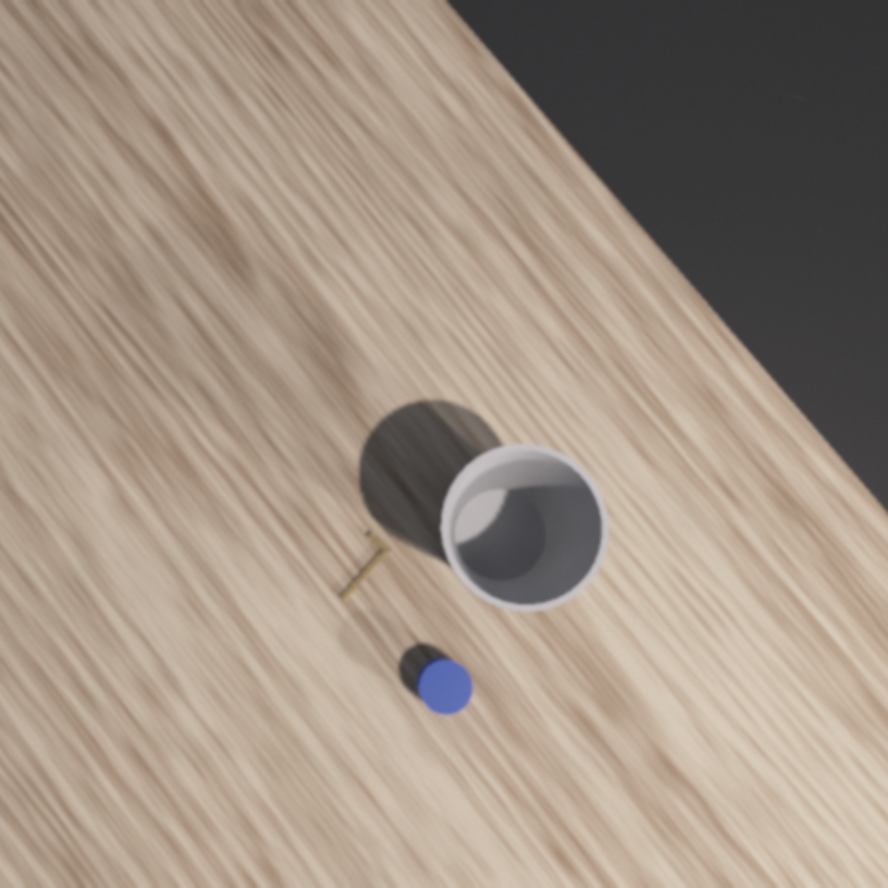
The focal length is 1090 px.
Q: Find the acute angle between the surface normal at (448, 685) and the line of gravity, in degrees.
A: 0 degrees
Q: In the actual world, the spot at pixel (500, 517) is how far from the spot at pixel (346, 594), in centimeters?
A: 9 cm
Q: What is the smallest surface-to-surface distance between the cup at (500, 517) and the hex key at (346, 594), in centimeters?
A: 3 cm
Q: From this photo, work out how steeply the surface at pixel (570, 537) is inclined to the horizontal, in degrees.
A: 81 degrees
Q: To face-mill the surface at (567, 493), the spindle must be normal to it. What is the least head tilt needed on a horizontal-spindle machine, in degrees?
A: 9 degrees
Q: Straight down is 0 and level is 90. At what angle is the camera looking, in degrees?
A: 9 degrees
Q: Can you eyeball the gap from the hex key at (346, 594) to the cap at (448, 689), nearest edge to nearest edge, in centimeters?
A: 5 cm
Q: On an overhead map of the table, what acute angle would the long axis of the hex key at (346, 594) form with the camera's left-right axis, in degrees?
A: 49 degrees
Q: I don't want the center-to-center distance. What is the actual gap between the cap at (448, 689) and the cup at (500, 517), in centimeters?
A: 4 cm
